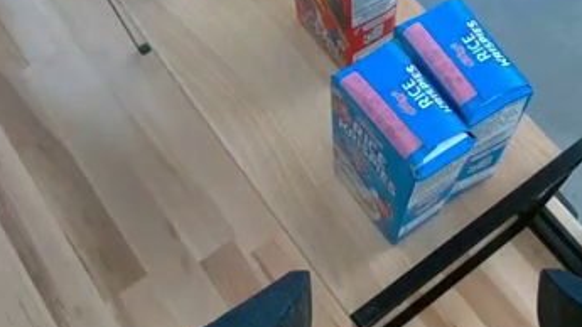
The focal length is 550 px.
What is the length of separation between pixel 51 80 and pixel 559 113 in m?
1.312

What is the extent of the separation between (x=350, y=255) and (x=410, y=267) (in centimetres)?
4.2

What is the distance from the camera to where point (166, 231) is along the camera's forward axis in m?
0.550

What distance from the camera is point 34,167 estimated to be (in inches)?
23.44

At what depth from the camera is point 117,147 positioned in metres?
0.594

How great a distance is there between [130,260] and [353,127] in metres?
0.324

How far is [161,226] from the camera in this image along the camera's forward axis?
553 mm

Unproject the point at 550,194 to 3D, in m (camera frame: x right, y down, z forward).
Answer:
(0.213, 0.025, 0.422)

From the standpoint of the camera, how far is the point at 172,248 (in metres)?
0.541

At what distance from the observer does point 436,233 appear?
0.360 m

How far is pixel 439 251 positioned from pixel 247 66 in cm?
21.1

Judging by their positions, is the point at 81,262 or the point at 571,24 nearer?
the point at 81,262

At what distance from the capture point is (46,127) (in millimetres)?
614

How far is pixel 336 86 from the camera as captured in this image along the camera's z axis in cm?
28.8

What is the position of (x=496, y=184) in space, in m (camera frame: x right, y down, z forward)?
(0.145, 0.014, 0.368)

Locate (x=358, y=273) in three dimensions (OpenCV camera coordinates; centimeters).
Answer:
(4.6, 7.4, 36.2)

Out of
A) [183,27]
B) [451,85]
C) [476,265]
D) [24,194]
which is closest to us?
[451,85]

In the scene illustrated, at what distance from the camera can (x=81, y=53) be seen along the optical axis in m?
0.649

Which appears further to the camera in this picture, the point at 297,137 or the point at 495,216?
the point at 297,137

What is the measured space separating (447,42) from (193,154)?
1.160 ft

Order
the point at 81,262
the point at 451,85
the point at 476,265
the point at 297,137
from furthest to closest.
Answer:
the point at 81,262 > the point at 476,265 > the point at 297,137 > the point at 451,85

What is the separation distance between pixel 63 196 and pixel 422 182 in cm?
42.4

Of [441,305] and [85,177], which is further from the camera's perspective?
[85,177]
